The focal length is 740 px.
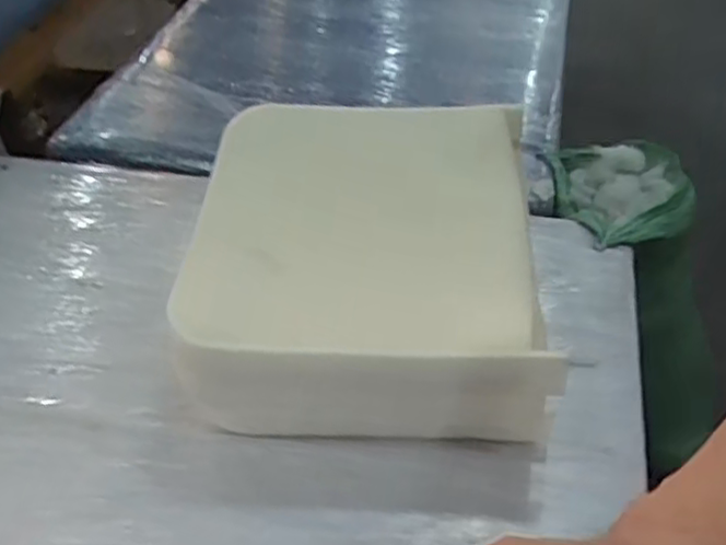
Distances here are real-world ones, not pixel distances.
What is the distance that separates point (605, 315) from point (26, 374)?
2.529 ft

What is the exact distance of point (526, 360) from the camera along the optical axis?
2.463ft

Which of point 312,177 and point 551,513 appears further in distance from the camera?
point 312,177

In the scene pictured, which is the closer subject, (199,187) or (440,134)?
(440,134)

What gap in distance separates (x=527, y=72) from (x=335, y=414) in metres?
0.934

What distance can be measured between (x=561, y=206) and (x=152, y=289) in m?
0.654

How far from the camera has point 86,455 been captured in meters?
0.881

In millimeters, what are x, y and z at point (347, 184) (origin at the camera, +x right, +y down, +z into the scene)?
(-25, -140, 1182)

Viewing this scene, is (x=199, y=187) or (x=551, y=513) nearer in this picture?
(x=551, y=513)

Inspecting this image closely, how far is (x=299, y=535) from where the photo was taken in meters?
0.791

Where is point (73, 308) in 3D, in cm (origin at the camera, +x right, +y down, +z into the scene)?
(-41.1, 5.1, 106.4)

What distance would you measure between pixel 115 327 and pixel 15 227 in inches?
11.43

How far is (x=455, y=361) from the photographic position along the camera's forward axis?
75.9cm

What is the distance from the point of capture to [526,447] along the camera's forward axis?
86.9cm

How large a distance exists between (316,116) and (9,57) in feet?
2.464

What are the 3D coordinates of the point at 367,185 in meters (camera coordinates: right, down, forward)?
(0.008, -0.138, 1.180)

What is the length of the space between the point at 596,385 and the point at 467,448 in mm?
194

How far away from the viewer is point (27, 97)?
1.627 m

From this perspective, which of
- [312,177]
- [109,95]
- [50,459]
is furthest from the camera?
[109,95]

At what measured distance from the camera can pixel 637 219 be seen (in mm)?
1154

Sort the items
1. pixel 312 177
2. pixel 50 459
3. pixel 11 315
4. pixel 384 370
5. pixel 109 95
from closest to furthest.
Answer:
pixel 384 370 → pixel 50 459 → pixel 11 315 → pixel 312 177 → pixel 109 95

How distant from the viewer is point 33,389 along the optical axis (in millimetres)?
945

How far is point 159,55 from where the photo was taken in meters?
1.996
